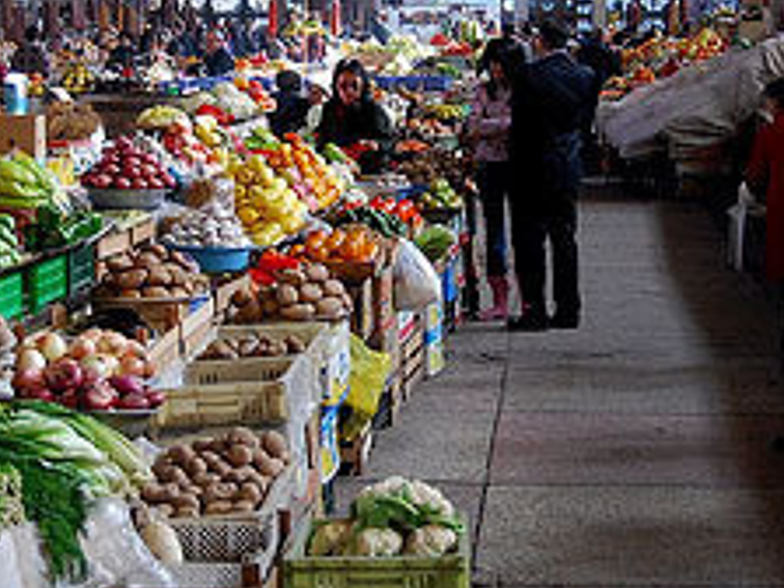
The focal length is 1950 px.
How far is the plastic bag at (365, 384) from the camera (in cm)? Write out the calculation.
Edge pixels: (364, 340), (356, 433)
Physical size ≈ 32.3 cm
Apparent size = √((364 - 356)² + (433 - 340)²) = 93 px
Depth = focal length · physical size / apparent size = 1950 · 32.3 / 93 = 677.3 cm
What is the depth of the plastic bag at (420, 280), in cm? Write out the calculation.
Edge pixels: (412, 241), (418, 313)
Physical size ≈ 29.7 cm
Apparent size = √((418 - 412)² + (313 - 241)²) = 72 px
Depth = focal length · physical size / apparent size = 1950 · 29.7 / 72 = 804.4 cm
